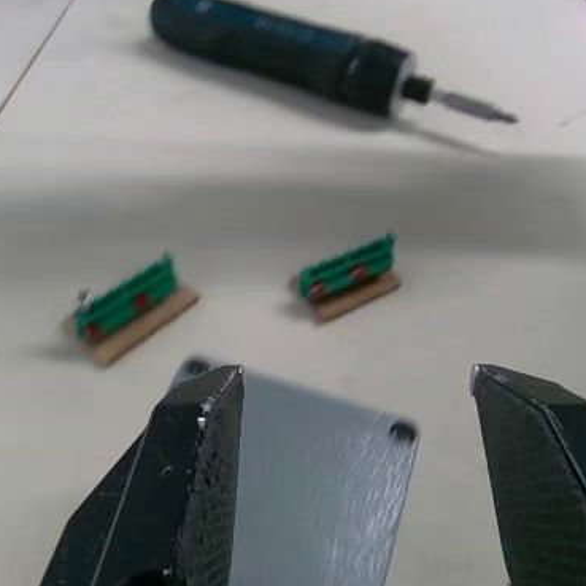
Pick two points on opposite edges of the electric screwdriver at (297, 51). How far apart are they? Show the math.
Real size: about 23.5 cm
Endpoints: (153, 4), (514, 122)
Apparent size = sqrt((514 - 153)^2 + (122 - 4)^2) = 380 px
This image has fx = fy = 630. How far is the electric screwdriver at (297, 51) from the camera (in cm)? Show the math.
Distance = focal length * real size / apparent size = 630 * 23.5 / 380 = 39.0 cm
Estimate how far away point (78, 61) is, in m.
0.399
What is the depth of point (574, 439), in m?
0.069
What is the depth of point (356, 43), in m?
0.360
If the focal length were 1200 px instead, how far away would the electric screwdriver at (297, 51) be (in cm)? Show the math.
Distance = focal length * real size / apparent size = 1200 * 23.5 / 380 = 74.2 cm
